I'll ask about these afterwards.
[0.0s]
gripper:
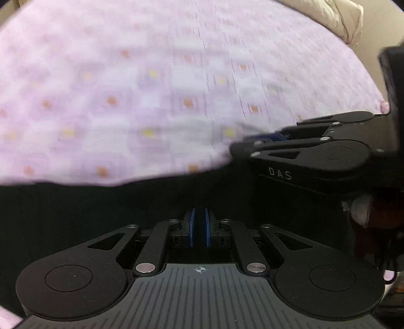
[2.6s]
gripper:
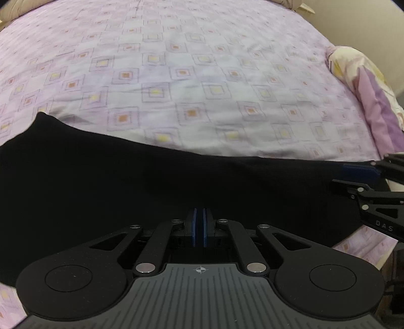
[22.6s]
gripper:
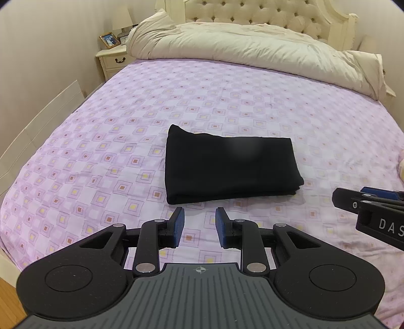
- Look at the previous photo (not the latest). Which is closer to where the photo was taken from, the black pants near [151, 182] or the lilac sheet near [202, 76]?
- The black pants
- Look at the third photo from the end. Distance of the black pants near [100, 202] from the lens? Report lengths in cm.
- 14.9 cm
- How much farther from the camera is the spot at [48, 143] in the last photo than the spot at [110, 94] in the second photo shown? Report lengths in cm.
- 33.2 cm
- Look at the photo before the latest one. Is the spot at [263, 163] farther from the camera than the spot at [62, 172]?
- Yep
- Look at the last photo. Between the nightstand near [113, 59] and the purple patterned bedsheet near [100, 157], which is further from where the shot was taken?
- The nightstand
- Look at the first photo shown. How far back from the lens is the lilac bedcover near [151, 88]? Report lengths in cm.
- 20.7 cm
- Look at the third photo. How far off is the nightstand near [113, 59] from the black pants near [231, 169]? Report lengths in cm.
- 174.2 cm
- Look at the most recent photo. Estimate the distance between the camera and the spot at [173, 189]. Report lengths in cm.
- 38.4 cm
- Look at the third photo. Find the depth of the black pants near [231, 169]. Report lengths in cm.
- 42.4 cm
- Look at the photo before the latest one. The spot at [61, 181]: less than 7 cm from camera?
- Nope
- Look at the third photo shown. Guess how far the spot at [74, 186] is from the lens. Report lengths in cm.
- 41.9 cm
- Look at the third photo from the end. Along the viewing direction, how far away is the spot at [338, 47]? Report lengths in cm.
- 51.5 cm
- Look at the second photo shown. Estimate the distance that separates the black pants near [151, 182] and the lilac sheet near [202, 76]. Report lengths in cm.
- 18.4 cm
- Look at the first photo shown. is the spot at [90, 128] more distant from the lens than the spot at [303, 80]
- Nope
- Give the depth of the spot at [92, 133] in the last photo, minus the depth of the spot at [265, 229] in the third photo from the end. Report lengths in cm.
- 46.5 cm
